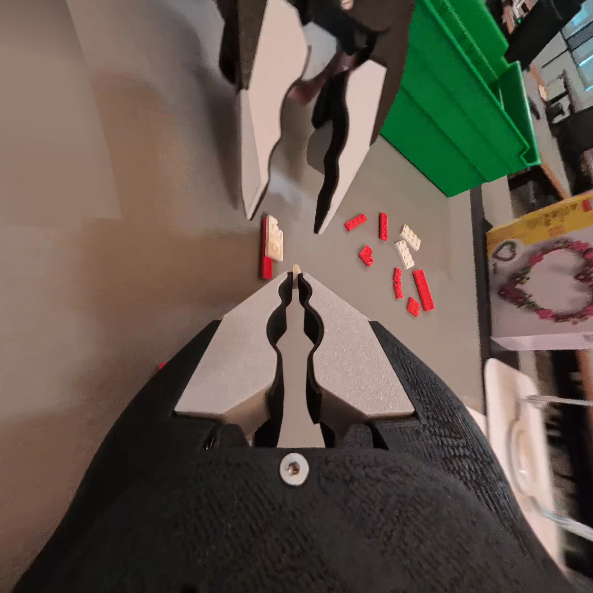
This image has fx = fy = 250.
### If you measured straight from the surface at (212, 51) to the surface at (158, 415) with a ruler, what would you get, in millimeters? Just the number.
273

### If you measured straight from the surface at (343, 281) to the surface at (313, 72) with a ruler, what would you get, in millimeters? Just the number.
151

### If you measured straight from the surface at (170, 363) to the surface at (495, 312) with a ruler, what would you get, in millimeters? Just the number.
444

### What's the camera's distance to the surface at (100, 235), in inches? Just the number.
5.3

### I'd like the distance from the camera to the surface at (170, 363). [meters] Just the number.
0.079

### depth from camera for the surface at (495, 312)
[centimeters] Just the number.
37.0

